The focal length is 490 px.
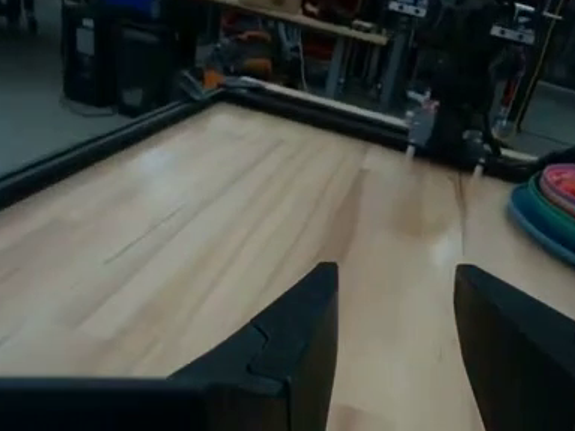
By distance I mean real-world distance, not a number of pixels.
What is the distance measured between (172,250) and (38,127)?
2.924 m

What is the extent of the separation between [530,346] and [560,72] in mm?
5920

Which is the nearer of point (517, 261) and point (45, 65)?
point (517, 261)

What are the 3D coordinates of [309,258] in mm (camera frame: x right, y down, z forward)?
(21, 38, 439)

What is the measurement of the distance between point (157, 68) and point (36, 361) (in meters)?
3.135

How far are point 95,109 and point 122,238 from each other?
3.255m

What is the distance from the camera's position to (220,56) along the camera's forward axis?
10.346 feet

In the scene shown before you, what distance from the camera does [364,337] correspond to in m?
0.355

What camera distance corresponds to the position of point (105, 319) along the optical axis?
0.331 metres

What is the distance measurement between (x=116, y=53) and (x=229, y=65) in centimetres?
75.7

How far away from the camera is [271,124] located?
0.753 meters

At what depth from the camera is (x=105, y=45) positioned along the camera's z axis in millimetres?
3267

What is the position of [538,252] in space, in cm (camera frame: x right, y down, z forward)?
(28.8, 4.3, 52.2)

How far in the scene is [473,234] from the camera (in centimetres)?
53.5

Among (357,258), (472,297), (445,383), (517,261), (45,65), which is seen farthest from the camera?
(45,65)

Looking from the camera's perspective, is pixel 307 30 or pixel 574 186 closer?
pixel 574 186

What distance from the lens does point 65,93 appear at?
3507 millimetres

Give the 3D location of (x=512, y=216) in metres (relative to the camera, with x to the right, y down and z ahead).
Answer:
(0.293, 0.001, 0.596)

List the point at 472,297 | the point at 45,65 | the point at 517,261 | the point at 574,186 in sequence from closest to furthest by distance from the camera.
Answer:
the point at 472,297 < the point at 517,261 < the point at 574,186 < the point at 45,65

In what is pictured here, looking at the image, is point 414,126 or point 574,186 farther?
point 414,126

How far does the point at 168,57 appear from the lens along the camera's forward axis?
10.494 feet

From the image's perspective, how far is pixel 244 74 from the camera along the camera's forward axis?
9.819ft

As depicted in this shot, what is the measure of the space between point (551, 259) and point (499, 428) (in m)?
0.503
